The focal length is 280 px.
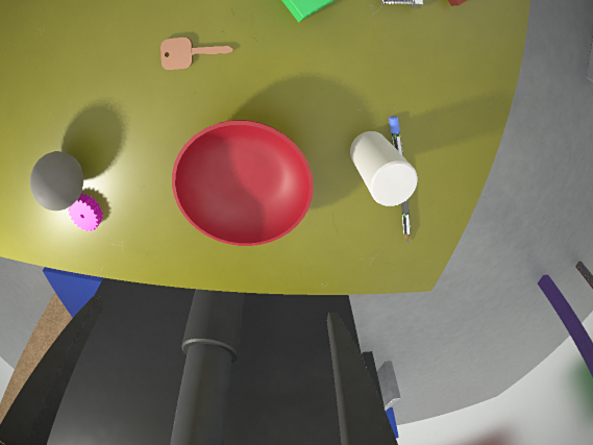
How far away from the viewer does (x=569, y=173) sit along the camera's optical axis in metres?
0.965

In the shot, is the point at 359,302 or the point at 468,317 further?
the point at 468,317

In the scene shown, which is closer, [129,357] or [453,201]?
[453,201]

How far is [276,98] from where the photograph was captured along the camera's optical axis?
7.95 inches

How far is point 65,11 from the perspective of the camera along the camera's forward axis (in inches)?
5.13

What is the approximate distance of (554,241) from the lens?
1.249 meters

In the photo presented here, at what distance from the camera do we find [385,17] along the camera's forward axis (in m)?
0.165

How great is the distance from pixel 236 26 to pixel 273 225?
0.167 metres

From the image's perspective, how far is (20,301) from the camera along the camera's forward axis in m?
1.369

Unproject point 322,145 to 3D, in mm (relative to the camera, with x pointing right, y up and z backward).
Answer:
(22, 64, -228)

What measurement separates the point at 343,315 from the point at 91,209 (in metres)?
0.656

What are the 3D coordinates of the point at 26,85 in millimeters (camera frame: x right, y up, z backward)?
(-261, 130, -159)

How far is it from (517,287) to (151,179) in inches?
82.59

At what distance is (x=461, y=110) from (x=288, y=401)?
599 mm

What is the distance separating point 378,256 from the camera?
12.12 inches

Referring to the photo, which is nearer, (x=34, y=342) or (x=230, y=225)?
(x=230, y=225)

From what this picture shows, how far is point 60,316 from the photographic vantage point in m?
1.081
